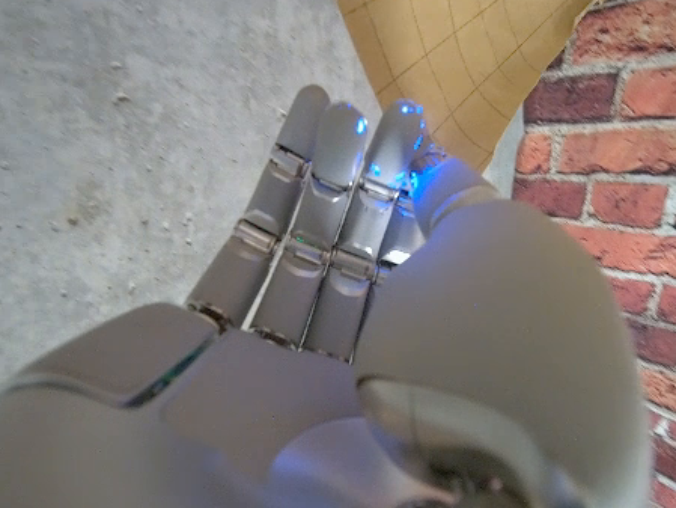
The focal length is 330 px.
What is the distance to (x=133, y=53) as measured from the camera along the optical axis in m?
0.27

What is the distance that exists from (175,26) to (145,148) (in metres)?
0.10

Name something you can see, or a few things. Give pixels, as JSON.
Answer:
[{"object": "paper", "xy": [470, 44]}]

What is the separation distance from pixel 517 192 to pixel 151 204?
1.834ft

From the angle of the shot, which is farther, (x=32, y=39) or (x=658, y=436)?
(x=658, y=436)

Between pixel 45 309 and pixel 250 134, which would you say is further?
pixel 250 134

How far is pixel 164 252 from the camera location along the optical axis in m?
0.31

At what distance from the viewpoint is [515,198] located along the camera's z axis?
1.930 ft

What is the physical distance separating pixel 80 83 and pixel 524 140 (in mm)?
577

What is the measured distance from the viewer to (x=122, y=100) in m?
0.27

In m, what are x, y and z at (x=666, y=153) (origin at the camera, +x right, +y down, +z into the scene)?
(0.430, -0.121, 0.423)

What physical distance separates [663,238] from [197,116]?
60.4 centimetres

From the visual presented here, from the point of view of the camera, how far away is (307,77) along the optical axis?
0.38m

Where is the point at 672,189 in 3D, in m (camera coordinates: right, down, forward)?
(0.445, -0.079, 0.428)

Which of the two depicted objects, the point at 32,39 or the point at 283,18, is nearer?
the point at 32,39

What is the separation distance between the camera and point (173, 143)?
0.30 meters

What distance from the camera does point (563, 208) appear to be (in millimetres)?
532

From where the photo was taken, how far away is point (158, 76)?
287 mm
